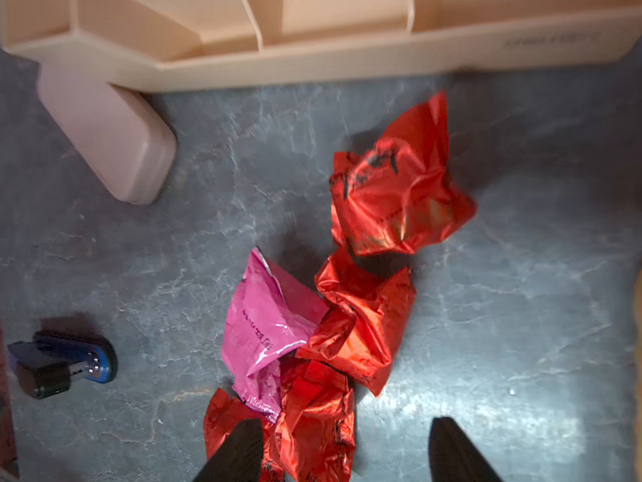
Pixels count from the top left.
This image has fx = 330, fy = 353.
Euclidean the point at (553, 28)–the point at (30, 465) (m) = 0.703
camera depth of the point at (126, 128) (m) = 0.270
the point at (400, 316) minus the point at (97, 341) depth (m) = -0.190
